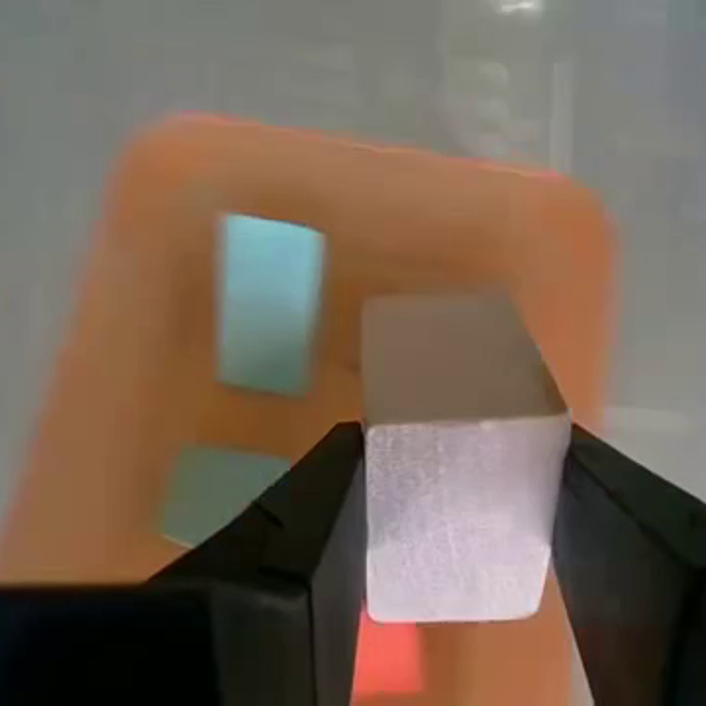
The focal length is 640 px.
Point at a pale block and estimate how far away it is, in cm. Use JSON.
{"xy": [457, 455], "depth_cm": 9.2}
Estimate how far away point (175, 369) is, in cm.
20.8
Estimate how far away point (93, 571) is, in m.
0.18
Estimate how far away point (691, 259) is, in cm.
23.0
